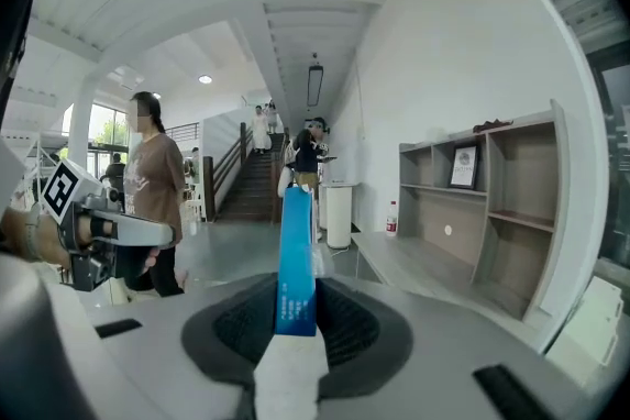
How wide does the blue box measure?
20 mm

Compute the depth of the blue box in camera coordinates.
99 mm

